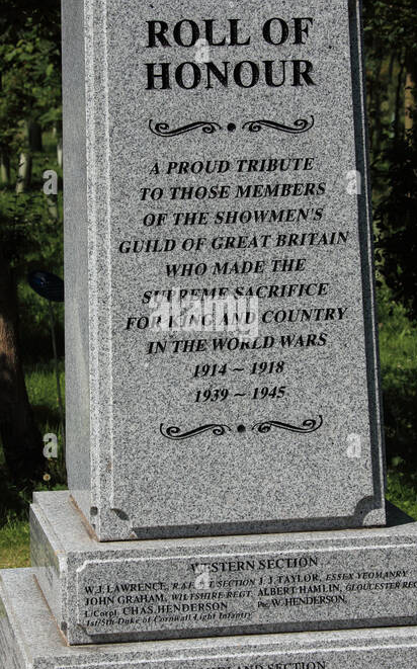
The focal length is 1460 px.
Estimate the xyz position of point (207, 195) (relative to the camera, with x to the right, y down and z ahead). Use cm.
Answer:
(0, -49, 516)

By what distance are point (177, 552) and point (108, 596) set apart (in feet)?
0.94

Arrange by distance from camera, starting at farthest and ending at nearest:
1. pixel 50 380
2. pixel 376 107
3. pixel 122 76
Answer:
1. pixel 376 107
2. pixel 50 380
3. pixel 122 76

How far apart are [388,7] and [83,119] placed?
264 inches

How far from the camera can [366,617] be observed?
5171 mm

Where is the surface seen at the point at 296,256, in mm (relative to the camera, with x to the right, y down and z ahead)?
(313, -279, 5222)

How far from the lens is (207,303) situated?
204 inches

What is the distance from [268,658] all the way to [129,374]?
3.61ft

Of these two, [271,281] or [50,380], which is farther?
[50,380]

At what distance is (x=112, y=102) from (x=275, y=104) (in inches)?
22.8

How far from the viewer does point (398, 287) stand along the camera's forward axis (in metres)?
10.4

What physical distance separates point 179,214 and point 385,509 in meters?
1.32

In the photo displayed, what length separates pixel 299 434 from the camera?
17.3 feet

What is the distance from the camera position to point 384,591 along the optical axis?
5.18 metres

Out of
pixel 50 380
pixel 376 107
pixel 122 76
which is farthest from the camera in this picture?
pixel 376 107

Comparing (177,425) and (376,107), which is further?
(376,107)

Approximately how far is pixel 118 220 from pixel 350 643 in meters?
1.68

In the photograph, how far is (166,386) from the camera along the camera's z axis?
5184 mm

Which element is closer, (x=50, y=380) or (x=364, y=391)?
(x=364, y=391)

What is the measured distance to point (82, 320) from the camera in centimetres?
543

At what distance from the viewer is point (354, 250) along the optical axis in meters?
5.25

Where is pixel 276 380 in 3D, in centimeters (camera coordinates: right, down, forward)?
(25, 16, 525)

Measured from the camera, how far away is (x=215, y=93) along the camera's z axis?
5.16 meters
